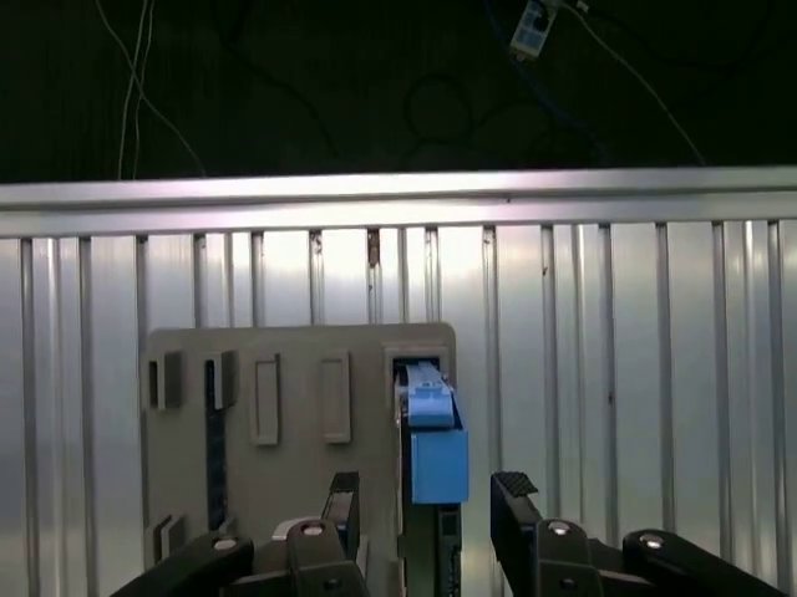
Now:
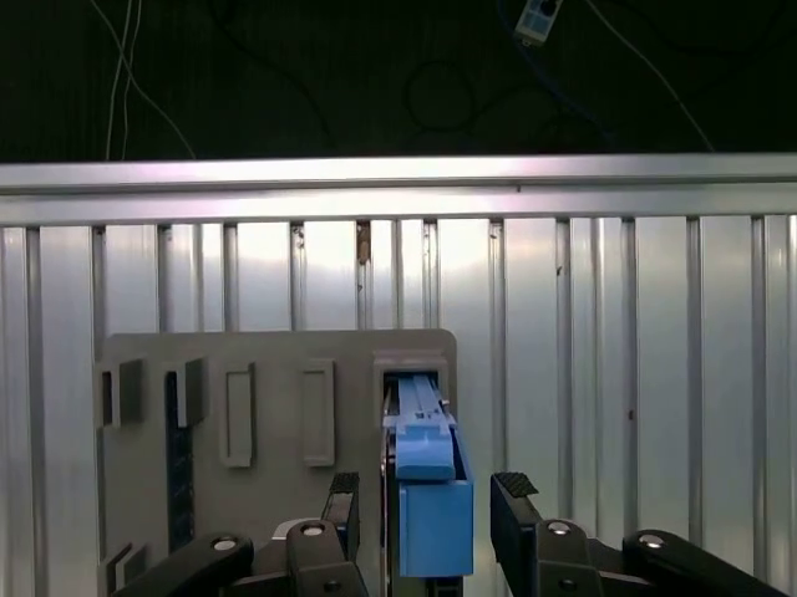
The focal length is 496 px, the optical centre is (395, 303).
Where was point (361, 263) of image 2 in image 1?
[371, 266]
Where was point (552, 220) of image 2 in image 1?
[538, 227]
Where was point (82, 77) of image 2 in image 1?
[96, 94]
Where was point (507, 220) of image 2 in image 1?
[498, 227]
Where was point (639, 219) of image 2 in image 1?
[614, 225]
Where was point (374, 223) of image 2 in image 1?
[382, 231]
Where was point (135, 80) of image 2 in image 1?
[146, 97]
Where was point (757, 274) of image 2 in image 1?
[718, 273]
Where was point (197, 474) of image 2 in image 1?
[229, 452]
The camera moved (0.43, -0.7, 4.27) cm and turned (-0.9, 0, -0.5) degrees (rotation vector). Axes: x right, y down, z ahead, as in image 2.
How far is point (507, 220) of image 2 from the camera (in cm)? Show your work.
Same point in image 1: (498, 227)
Lens distortion: small
With the camera's turn undone = (498, 227) rotated by (0.9, 0, 0.5) degrees = (499, 220)
Shift in x = 499 - 507 = -8 px, too small to triangulate
Estimated depth ≈ 29.6 cm
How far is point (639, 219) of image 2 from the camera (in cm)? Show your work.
Same point in image 1: (614, 225)
Lens distortion: small
With the camera's turn undone = (614, 225) rotated by (0.9, 0, 0.5) degrees = (615, 219)
Shift in x = 615 - 639 = -24 px
Pixels from centre = 615 - 395 = 220 px
Depth = (focal length * move right - pixels from centre * move ahead) / shift = (496 * 0.43 - 220 * 4.27) / (-24) = (213.28 - 939.4) / (-24) = -726.12 / (-24) = 30.3 cm
